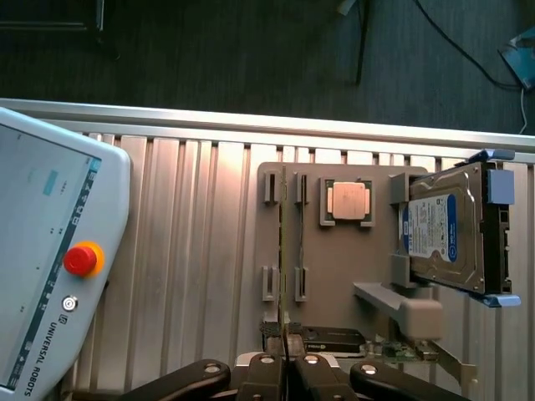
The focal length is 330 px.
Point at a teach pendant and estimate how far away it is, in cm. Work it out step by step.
Pixel: (50, 267)
Edge pixels: (65, 129), (65, 373)
Apparent size = 373 - 129 = 244 px
Real size ~ 26.2 cm
Distance = focal length * real size / apparent size = 330 * 26.2 / 244 = 35.4 cm
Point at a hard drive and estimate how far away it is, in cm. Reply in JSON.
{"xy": [447, 225], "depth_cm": 28.8}
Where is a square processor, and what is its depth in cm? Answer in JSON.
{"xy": [349, 200], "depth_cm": 38.1}
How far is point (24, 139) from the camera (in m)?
0.363
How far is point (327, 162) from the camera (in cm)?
40.6
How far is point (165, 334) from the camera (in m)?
0.383
